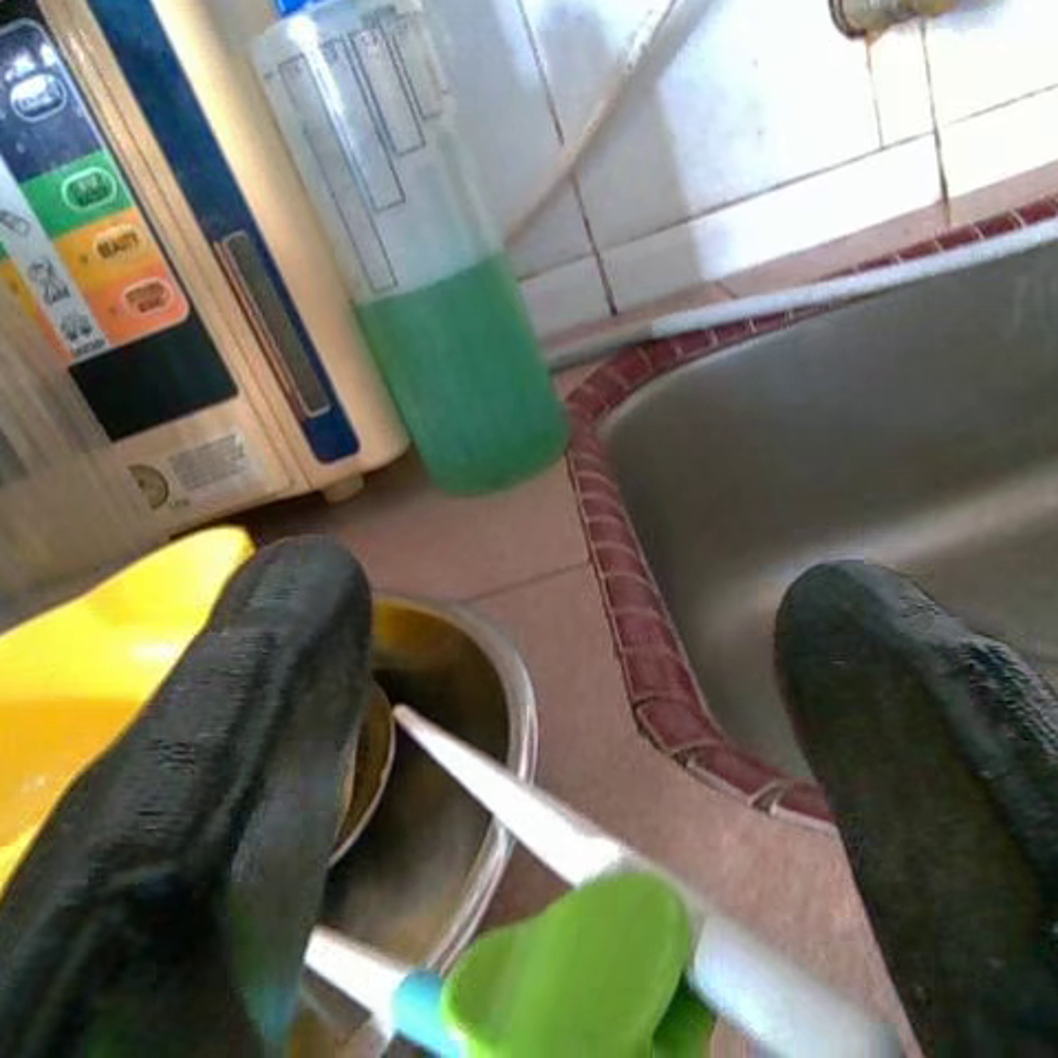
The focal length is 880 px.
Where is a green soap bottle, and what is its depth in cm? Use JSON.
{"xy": [351, 76], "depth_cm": 27.9}
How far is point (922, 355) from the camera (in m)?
0.426
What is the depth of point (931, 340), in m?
0.423
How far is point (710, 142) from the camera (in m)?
0.469
